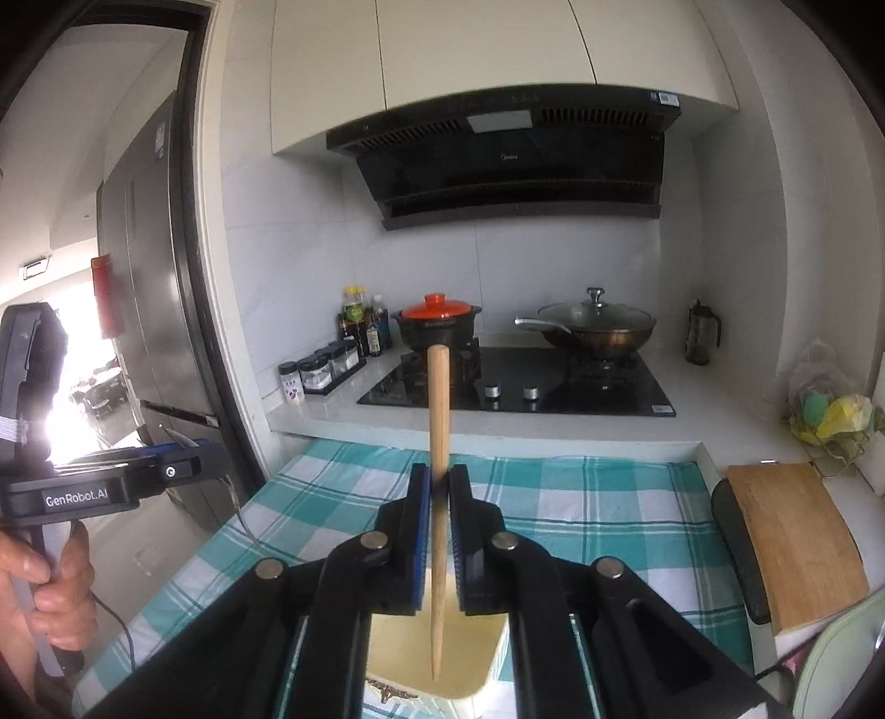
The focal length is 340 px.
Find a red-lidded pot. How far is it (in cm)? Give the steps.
Location: (441, 321)
Endpoints: (397, 324), (474, 317)
Size in pixels = √((474 − 397)² + (324 − 317)²) = 77 px
Physical size ≈ 20.3 cm
Distance from the camera = focal length × physical size / size in pixels = 340 × 20.3 / 77 = 89.6 cm
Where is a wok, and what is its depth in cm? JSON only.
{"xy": [603, 331], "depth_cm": 66.1}
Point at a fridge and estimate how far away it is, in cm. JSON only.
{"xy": [164, 363], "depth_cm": 88.4}
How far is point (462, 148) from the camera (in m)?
0.77
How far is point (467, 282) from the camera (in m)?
1.12
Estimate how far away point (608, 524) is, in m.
0.45
